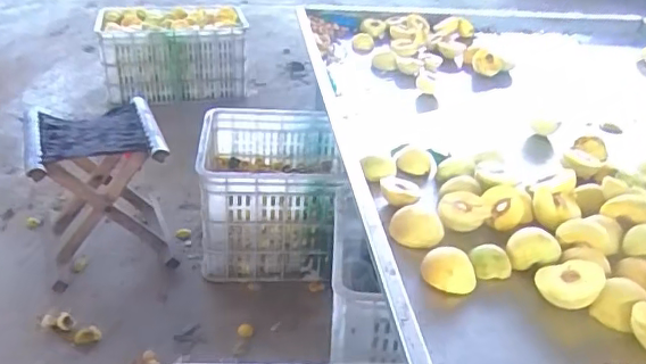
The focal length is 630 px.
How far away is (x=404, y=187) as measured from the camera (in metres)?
0.99

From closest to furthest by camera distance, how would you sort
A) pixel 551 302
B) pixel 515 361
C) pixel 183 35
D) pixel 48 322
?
pixel 515 361 < pixel 551 302 < pixel 48 322 < pixel 183 35

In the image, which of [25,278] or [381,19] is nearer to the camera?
[25,278]

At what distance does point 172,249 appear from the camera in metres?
1.55

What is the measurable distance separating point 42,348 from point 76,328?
7.7cm

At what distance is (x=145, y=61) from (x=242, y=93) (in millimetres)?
386

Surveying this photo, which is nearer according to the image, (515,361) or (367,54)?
(515,361)

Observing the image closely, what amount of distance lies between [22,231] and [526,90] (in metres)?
1.32

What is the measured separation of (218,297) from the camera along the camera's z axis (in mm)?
1429

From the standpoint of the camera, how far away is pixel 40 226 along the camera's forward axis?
5.291ft

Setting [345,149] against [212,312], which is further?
[212,312]

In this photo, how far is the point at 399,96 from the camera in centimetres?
149.3

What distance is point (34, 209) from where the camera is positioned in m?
1.68

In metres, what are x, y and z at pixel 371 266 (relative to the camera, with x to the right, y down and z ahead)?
(0.092, 0.161, 1.198)

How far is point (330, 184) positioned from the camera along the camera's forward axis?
1328mm

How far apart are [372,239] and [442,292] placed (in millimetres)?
112

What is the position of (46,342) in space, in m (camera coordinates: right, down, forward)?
(-0.561, 0.326, 1.278)

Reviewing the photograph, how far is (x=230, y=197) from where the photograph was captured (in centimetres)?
135.5

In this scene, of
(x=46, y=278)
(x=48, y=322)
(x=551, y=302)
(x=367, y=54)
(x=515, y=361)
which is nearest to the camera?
(x=515, y=361)

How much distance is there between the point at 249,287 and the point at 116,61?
50.92 inches

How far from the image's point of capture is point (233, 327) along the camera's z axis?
1346mm

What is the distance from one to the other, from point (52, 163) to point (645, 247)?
109.2 centimetres

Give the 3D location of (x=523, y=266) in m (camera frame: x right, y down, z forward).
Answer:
(0.268, 0.113, 0.843)
